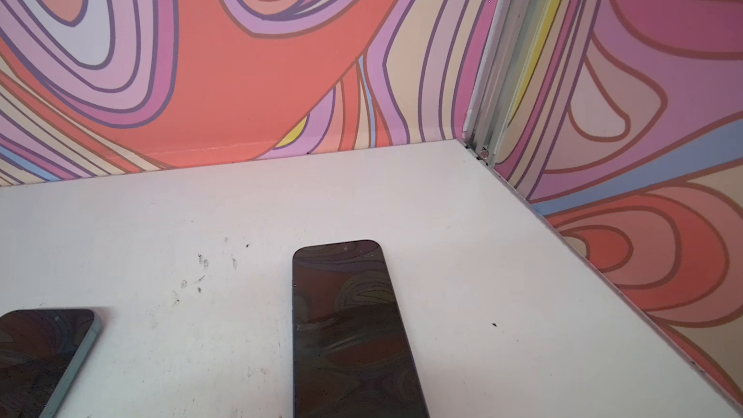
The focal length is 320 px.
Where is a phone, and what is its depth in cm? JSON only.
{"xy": [360, 403], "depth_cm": 17.5}
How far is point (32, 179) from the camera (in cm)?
39.7
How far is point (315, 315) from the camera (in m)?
0.218
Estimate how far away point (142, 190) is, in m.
0.350
